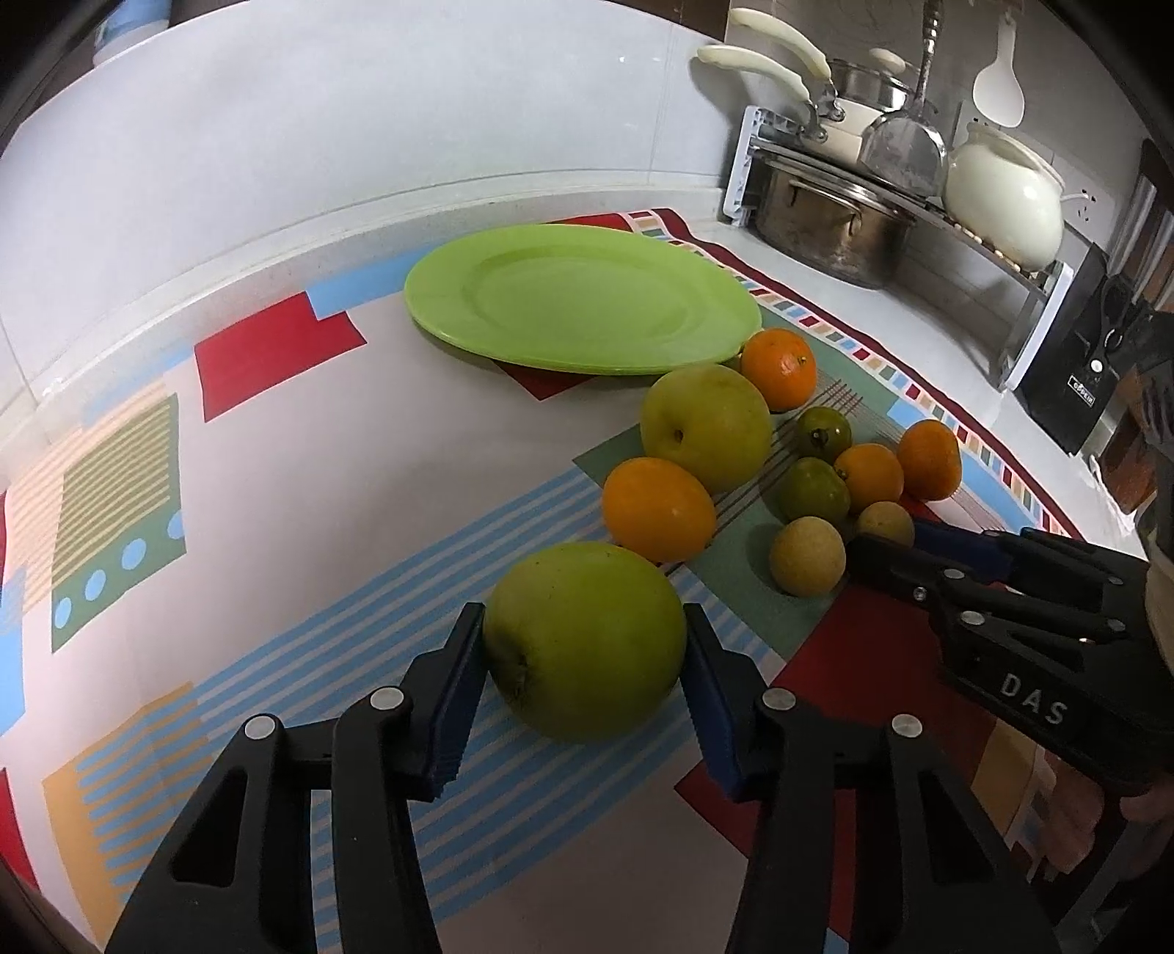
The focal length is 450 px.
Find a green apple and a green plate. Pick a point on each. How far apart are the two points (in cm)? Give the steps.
Green apple: at (585, 624), depth ≈ 8.7 cm
Green plate: at (588, 299), depth ≈ 26.3 cm
Difference across the image ≈ 14.9 cm
Depth difference = 26.3 - 8.7 = 17.6 cm
Distance = √(difference across the image² + depth difference²) = √(14.9² + 17.6²) = 23.1 cm
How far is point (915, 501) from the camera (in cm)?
18.5
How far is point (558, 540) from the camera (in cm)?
15.4
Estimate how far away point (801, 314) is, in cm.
30.9
